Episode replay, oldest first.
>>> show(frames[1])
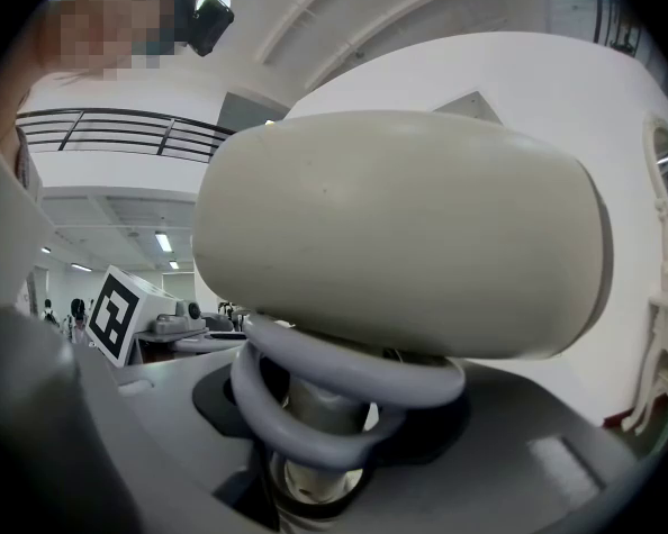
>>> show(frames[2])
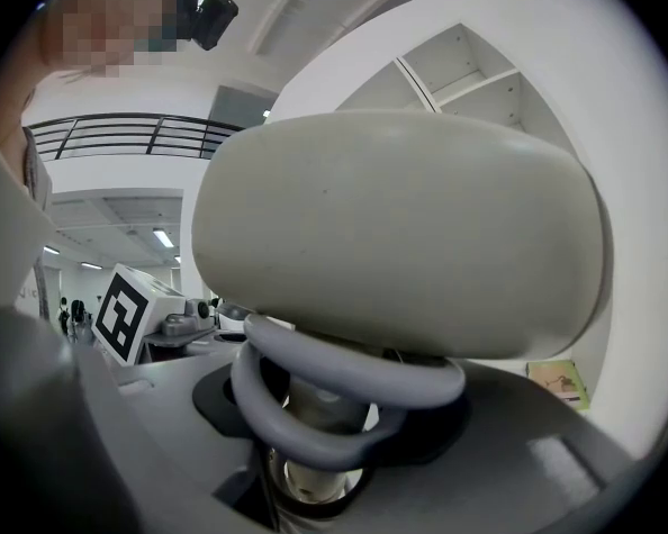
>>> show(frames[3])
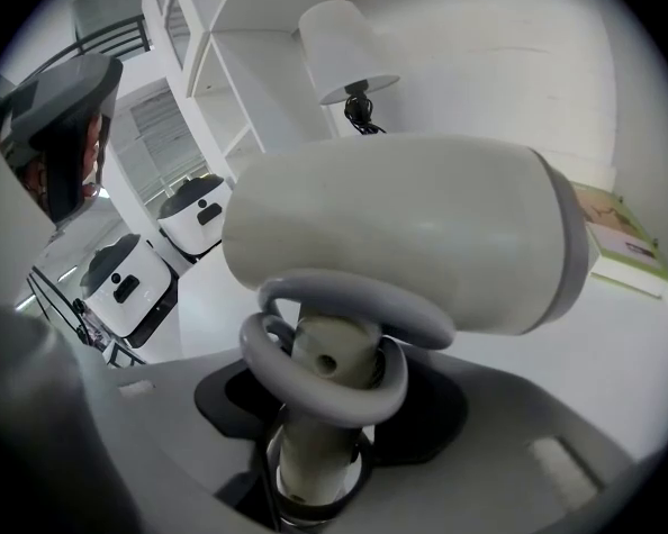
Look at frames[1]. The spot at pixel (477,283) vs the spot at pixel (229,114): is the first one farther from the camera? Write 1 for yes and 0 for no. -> 0
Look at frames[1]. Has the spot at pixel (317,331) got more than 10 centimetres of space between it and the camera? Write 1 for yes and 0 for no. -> 0
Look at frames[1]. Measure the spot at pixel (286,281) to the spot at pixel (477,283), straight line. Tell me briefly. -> Close to 6.4 centimetres.
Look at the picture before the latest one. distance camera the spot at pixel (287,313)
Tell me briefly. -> 7.0 centimetres or so.
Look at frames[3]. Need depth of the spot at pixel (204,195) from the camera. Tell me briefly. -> Approximately 85.3 centimetres.
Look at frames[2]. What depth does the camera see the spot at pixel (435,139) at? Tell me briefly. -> Depth: 3.9 centimetres.
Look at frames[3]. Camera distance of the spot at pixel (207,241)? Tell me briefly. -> The spot at pixel (207,241) sits about 91.2 centimetres away.
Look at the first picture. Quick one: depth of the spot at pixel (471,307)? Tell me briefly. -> Depth: 4.5 centimetres.
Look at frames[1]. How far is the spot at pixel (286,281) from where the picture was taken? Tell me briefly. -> It's about 6.3 centimetres away.
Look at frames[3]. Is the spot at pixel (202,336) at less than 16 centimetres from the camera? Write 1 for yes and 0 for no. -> 0
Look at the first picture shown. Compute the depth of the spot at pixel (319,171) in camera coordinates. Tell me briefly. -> 5.1 centimetres.
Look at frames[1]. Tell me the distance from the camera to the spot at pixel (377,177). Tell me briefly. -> It's about 4.7 centimetres away.
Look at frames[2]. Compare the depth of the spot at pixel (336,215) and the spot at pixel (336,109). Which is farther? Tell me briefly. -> The spot at pixel (336,109) sits farther back.
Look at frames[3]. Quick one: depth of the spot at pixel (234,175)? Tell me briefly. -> 48.9 centimetres, roughly.
